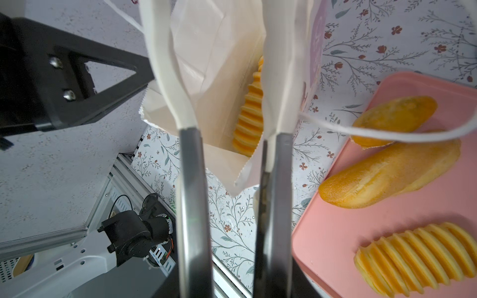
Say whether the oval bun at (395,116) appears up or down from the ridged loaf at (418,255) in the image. Up
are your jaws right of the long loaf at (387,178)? No
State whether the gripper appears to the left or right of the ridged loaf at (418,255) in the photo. Left
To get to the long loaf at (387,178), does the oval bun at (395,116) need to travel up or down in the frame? Down
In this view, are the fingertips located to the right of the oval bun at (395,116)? No
